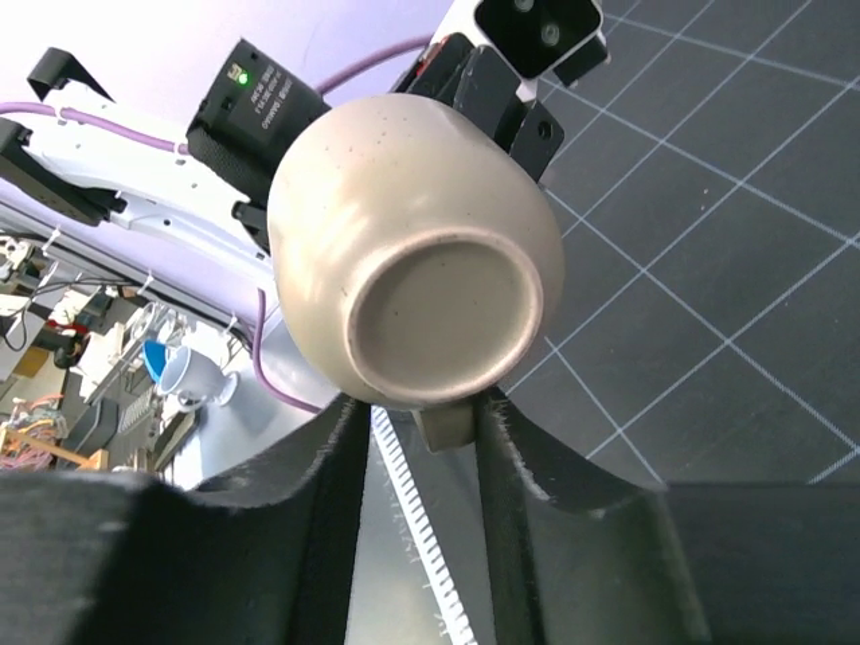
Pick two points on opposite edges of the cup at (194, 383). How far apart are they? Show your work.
Physical size ≈ 11.6 cm
Endpoints: (165, 367), (227, 401)
Apparent size = √((227 - 165)² + (401 - 367)²) = 71 px
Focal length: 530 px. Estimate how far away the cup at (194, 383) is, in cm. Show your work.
Depth = focal length × physical size / apparent size = 530 × 11.6 / 71 = 86.6 cm
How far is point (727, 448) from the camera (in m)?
0.372
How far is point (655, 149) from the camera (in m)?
0.530
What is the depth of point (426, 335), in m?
0.111
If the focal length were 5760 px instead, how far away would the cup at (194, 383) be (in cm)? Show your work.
Depth = focal length × physical size / apparent size = 5760 × 11.6 / 71 = 941.1 cm
